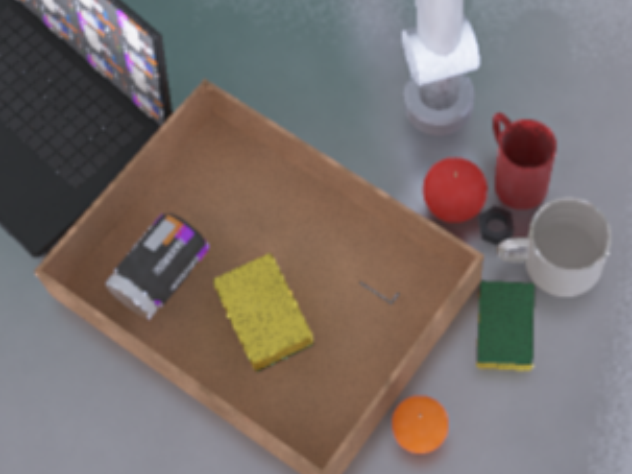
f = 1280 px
the jar at (157, 264) camera range (m)	1.46
the spot at (445, 170) depth from viewpoint (m)	1.48
Euclidean distance the mug at (528, 153) to the sponge at (263, 312) (m)	0.37
depth of the sponge at (263, 312) (m)	1.46
direct distance the spot at (430, 326)–the jar at (157, 264) (m)	0.31
depth at the mug at (528, 153) (m)	1.52
depth to the spot at (149, 318) (m)	1.50
